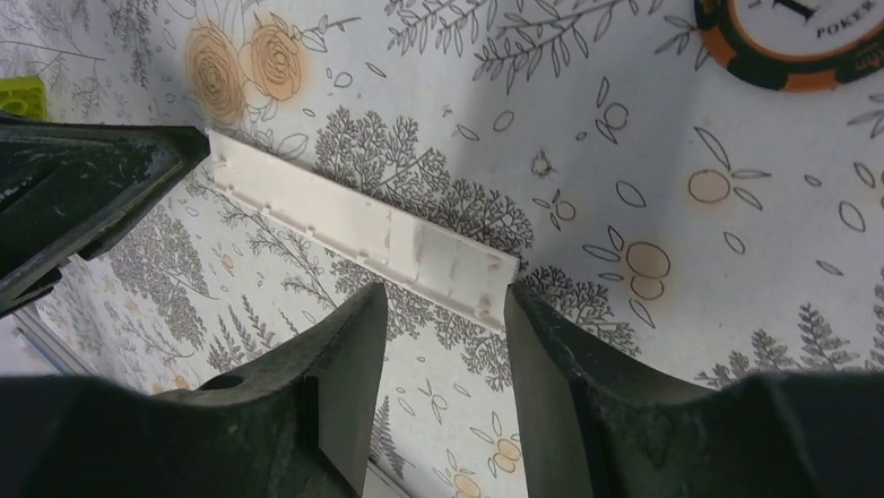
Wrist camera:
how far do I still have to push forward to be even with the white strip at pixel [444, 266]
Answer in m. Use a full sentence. Along the gripper's pointing direction, the white strip at pixel [444, 266] lies ahead of the fingertips by 0.014 m.
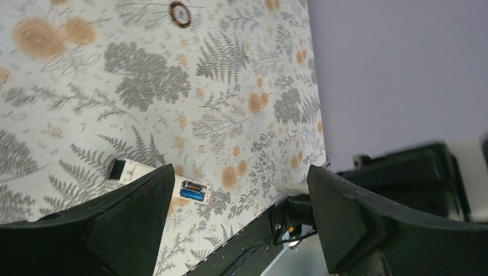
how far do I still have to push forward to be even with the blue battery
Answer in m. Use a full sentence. Along the gripper's pointing direction, the blue battery lies ahead of the fingertips by 0.091 m.
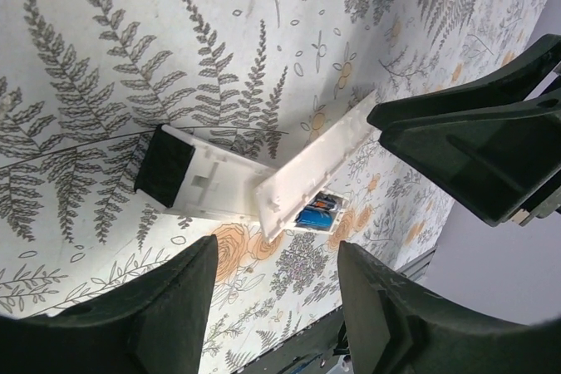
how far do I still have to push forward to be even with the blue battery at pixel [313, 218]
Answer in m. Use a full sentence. Along the gripper's pointing direction, the blue battery at pixel [313, 218] lies ahead of the fingertips by 0.052 m.
